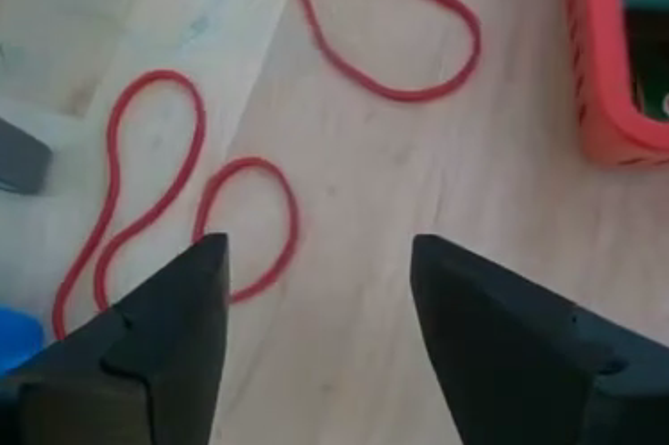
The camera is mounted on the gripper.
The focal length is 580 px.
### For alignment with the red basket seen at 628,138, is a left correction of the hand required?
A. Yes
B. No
B

